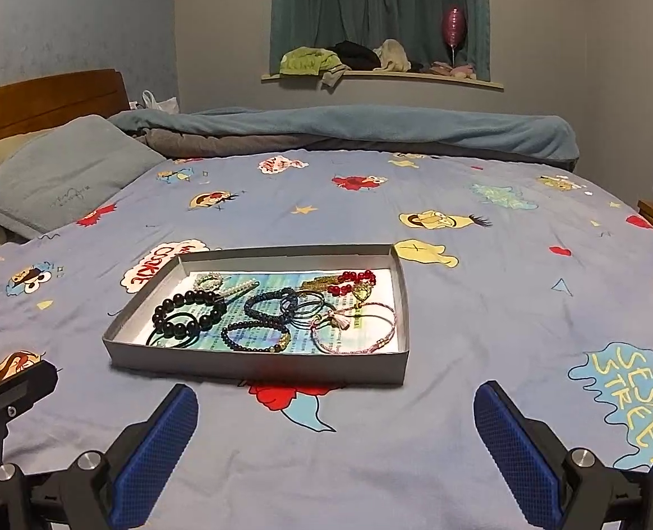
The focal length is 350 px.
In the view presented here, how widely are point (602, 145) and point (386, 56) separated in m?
1.58

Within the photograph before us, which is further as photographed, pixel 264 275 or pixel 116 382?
pixel 264 275

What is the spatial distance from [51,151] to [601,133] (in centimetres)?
278.7

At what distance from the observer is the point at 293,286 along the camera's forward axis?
0.41 meters

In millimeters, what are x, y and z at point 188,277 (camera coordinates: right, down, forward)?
(-191, 15, 451)

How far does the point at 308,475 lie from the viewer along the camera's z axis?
0.635 feet

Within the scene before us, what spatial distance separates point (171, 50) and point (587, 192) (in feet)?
8.43

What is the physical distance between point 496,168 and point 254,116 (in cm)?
86.8

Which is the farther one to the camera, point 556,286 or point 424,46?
point 424,46

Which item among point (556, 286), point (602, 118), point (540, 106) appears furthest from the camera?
point (540, 106)

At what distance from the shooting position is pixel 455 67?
223.0cm

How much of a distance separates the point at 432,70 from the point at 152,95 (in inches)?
76.74

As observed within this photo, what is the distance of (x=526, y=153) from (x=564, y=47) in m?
1.60

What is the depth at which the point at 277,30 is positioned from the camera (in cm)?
192.2

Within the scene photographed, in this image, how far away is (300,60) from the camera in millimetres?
1993

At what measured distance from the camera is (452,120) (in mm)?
1084

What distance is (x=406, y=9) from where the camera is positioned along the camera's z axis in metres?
2.19

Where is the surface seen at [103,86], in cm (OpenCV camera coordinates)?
(-114.8, -95.3, 133.8)

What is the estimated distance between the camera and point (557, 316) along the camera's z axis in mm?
317

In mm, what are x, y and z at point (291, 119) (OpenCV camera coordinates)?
(-126, -523, 1161)

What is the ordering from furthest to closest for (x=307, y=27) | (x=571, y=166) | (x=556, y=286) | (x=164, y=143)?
(x=307, y=27) > (x=164, y=143) > (x=571, y=166) > (x=556, y=286)

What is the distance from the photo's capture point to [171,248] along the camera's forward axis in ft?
1.73

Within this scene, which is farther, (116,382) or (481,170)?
(481,170)
